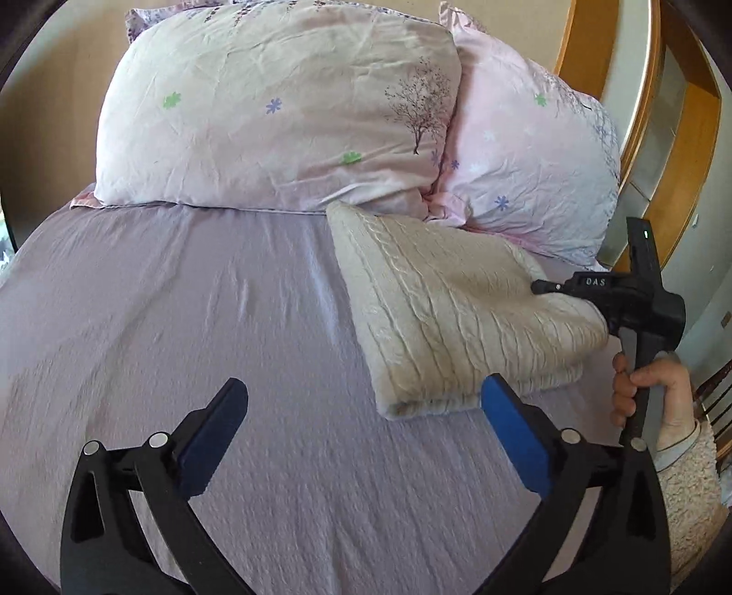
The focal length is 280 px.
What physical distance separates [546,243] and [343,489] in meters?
0.501

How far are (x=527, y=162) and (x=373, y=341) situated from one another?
376 millimetres

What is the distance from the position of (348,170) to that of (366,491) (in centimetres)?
31.9

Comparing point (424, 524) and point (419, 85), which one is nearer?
point (424, 524)

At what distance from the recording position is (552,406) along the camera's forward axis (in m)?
0.196

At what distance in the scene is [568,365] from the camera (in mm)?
185

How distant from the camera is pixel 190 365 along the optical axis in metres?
0.158

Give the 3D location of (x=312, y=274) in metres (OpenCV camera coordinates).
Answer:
(-0.049, -0.023, 0.255)

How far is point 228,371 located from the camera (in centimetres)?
16.4

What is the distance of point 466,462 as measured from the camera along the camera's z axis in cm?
15.2

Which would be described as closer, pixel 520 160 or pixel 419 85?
pixel 419 85

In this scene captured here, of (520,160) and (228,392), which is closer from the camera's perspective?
(228,392)

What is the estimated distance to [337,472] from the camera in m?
0.135

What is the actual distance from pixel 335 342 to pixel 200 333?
0.100 metres

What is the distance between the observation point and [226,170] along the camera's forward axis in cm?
27.2

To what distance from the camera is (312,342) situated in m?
0.200

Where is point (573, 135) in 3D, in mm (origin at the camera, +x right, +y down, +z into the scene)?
(351, -276, 316)

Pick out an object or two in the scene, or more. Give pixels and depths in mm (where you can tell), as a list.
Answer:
- smooth lilac bedsheet (182,320): 180 mm
- folded cream cable-knit sweater (457,311)
